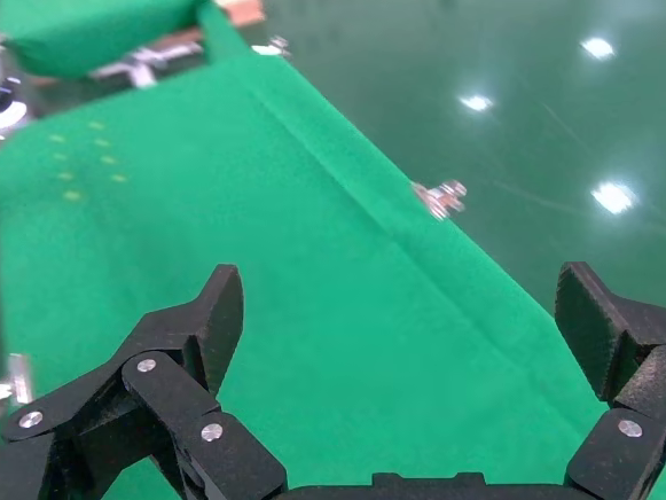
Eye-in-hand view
Let me check the distance from the surface at (94,182) to the surface at (430,229). about 54.3 centimeters
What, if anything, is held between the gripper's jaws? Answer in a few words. Nothing; the jaws are open
What's the z-distance of the surface at (448,321) from the camera? about 55.1 centimeters
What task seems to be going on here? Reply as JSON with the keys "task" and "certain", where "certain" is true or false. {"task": "moving an open gripper over a cloth-covered surface", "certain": false}
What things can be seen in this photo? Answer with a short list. Black gripper jaws, green cloth, shiny metal clips, glossy dark green floor
what depth is the surface at (94,182) at about 82.2 centimeters
State how much farther from the camera the surface at (430,229) is than the surface at (584,428). about 18.7 centimeters
